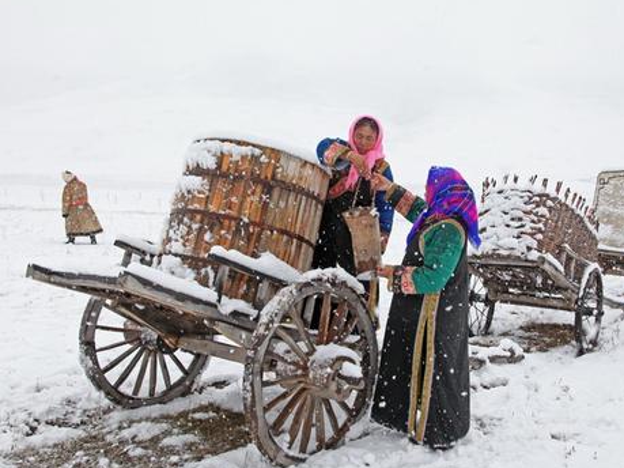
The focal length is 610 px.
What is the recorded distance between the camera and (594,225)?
7.77 meters

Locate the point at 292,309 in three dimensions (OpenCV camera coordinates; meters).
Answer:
(-0.12, 0.48, 3.95)

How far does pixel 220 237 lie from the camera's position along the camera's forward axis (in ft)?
13.3

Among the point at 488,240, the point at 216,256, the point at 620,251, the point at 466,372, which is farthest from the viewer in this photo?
the point at 620,251

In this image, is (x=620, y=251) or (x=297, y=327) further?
(x=620, y=251)

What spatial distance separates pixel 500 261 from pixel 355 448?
298cm

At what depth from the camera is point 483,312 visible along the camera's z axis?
8.70m

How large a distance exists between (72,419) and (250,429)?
194 centimetres

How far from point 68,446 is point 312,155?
2.72 meters

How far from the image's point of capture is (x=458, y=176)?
433 cm

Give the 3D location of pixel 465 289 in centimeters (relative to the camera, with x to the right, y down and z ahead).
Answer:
(115, 41, 452)

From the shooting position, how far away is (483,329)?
8557 mm

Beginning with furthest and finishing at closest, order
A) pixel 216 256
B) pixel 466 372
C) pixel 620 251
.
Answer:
pixel 620 251 → pixel 466 372 → pixel 216 256

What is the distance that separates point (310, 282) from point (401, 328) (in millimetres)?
965

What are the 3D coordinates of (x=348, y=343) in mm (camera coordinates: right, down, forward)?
(278, 824, 4601)

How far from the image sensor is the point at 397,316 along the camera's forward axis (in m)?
4.57

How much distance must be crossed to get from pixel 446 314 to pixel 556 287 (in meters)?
3.42

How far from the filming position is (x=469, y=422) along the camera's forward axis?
4555 mm

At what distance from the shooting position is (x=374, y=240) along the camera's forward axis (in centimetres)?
423

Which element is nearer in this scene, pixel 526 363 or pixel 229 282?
pixel 229 282

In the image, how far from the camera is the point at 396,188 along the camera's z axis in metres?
4.68

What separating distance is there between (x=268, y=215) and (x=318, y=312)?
1.37 meters

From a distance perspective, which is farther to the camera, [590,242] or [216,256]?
[590,242]
